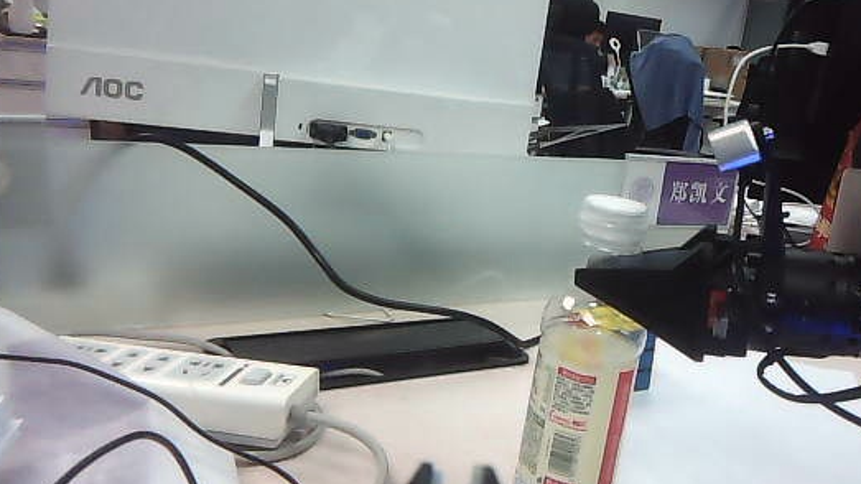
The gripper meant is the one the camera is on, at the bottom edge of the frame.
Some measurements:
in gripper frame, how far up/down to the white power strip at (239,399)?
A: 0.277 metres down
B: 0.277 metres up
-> A: 0.277 metres down
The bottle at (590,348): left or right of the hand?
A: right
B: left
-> A: right
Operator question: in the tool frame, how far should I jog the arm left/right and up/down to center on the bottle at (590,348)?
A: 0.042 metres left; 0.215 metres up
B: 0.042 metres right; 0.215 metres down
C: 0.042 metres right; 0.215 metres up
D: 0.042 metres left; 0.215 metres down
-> B: 0.042 metres right; 0.215 metres down
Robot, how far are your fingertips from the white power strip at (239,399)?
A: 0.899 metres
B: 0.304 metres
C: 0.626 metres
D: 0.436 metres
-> D: 0.436 metres
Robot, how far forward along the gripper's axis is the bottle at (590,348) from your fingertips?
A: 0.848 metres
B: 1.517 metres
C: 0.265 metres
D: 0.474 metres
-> C: 0.265 metres
